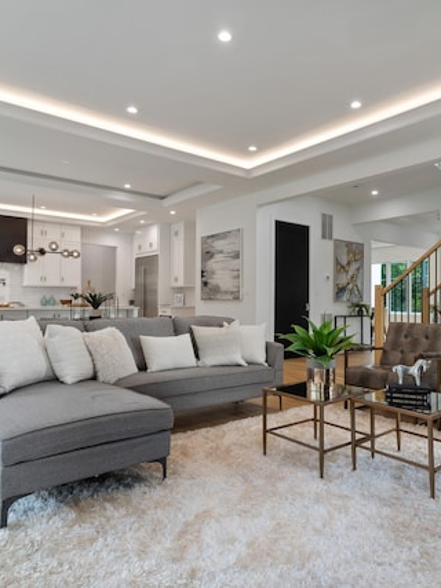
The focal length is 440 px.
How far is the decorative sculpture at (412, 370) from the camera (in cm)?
272.7
